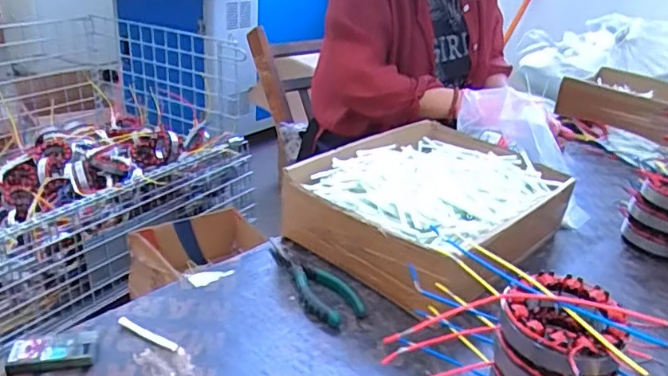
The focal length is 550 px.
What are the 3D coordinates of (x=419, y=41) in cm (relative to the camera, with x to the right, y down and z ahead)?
(15.8, -27.0, 101.6)

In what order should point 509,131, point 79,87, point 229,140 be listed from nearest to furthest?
1. point 509,131
2. point 229,140
3. point 79,87

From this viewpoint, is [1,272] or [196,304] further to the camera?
[1,272]

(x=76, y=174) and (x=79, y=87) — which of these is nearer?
(x=76, y=174)

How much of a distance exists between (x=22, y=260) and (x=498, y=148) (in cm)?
89.3

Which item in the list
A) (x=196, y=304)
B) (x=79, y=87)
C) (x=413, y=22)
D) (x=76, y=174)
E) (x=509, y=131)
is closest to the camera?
(x=196, y=304)

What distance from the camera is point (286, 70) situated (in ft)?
4.568

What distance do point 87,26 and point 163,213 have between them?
725 mm

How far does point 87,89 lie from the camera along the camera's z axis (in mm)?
1817

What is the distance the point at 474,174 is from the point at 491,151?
10.1 centimetres

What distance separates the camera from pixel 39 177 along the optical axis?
128.4 cm

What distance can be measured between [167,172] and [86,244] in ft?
0.846

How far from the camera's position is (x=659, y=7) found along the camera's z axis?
1.737 meters

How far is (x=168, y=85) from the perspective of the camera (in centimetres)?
157.5

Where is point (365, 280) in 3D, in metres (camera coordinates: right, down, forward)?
(0.035, 0.102, 0.607)

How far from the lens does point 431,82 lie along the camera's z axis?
3.132ft

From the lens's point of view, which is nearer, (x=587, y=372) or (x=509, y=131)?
(x=587, y=372)

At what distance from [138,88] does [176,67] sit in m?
0.232

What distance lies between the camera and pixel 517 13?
77.68 inches

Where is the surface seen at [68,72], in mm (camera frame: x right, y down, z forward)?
(-893, -391, 1856)

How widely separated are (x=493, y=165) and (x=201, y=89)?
103.1cm

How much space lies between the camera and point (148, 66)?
1.592m

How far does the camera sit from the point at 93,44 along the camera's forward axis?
1.738 metres
